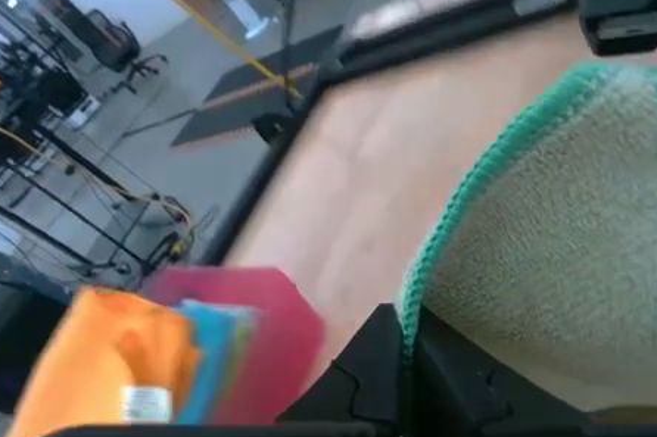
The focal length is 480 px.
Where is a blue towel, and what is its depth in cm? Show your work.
Pixel: (212, 320)
Edges: (207, 414), (209, 305)
Size in pixels = sqrt((209 - 207)^2 + (414 - 305)^2) = 109 px
Physical size ≈ 7.0 cm
Distance = focal length * physical size / size in pixels = 480 * 7.0 / 109 = 30.8 cm
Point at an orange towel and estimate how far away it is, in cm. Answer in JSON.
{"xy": [117, 349], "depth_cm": 28.7}
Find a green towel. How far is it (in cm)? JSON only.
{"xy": [617, 264], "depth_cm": 10.4}
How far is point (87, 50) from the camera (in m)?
4.529
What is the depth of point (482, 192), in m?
0.100
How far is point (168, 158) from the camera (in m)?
3.758
